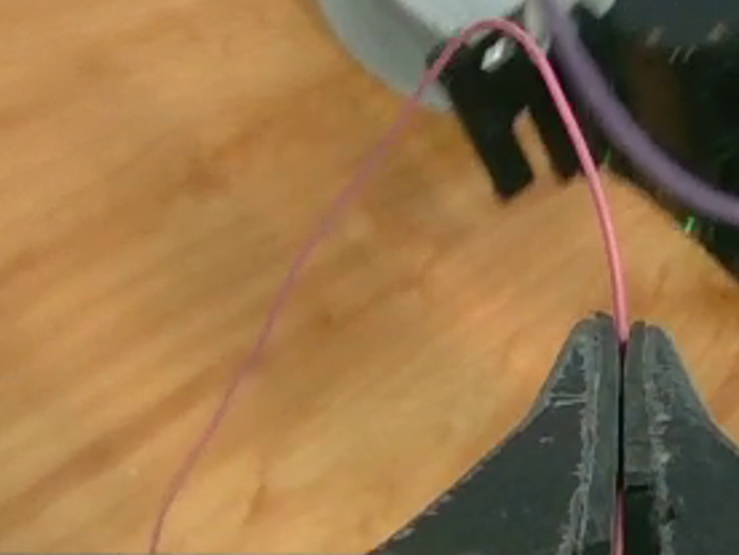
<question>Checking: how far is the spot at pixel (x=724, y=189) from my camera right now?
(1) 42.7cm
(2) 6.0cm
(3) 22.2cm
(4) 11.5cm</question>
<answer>(1)</answer>
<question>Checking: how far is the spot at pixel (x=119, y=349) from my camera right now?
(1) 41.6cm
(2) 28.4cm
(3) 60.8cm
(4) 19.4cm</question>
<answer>(3)</answer>
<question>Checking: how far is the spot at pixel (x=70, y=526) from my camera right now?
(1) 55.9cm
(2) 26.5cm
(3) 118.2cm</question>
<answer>(1)</answer>
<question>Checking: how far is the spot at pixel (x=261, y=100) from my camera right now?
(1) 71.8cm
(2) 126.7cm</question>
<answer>(1)</answer>
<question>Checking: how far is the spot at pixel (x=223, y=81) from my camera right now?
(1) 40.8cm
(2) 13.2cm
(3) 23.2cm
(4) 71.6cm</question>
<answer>(4)</answer>
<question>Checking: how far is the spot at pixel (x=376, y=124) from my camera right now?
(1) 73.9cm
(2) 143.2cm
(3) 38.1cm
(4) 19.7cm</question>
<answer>(1)</answer>
